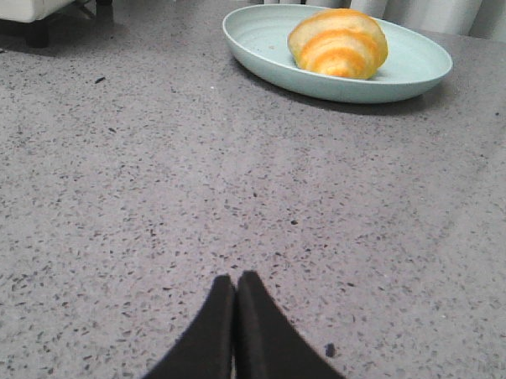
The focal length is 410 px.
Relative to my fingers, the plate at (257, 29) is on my right.
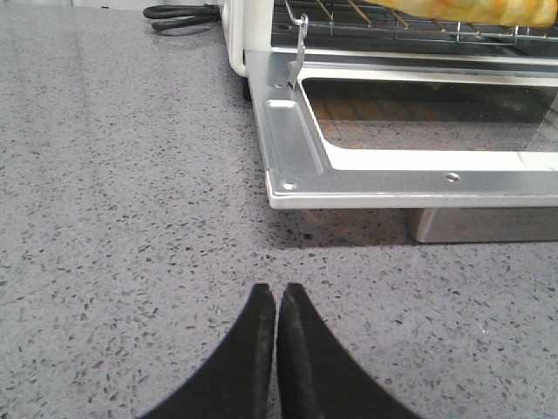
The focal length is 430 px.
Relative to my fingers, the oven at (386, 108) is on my right.
